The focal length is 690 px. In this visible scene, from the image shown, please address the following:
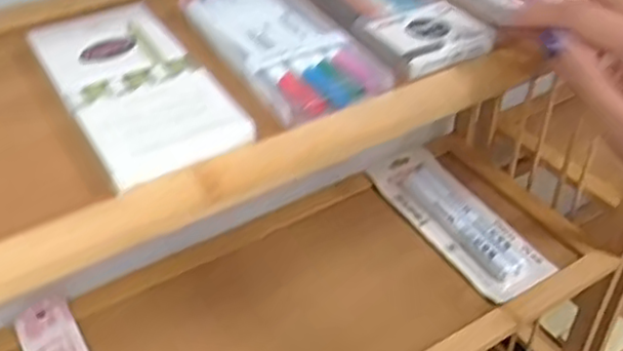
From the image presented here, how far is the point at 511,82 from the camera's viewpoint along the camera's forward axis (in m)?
0.379

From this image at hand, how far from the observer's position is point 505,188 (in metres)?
0.709

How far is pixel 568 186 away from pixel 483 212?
12.3 centimetres

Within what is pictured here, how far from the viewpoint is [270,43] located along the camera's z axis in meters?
0.383

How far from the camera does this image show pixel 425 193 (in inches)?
27.19

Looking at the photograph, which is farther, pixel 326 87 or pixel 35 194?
pixel 326 87

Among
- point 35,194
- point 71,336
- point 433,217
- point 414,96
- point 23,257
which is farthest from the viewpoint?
point 433,217

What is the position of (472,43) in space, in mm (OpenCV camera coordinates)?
(89, -73, 385)

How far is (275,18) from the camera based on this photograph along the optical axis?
15.93 inches

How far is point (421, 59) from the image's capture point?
0.376 meters

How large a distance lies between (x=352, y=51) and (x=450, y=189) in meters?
0.350

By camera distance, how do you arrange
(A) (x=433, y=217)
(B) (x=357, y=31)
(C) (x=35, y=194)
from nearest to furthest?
(C) (x=35, y=194), (B) (x=357, y=31), (A) (x=433, y=217)

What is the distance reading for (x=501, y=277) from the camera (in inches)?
24.47

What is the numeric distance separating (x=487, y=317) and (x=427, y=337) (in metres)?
0.055

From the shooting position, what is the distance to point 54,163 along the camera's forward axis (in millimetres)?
327

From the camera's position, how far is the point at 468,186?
713 mm

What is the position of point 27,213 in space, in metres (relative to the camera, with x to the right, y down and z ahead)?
(-0.125, 0.017, 0.305)

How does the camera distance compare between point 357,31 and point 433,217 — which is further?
point 433,217

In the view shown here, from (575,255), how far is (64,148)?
19.08 inches

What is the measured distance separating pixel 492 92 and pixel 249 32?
13.9 cm

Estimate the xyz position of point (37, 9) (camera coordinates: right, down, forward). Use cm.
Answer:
(-18.4, -11.1, 46.4)

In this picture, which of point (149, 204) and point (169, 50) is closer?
point (149, 204)

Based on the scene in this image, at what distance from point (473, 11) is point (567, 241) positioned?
1.015 feet
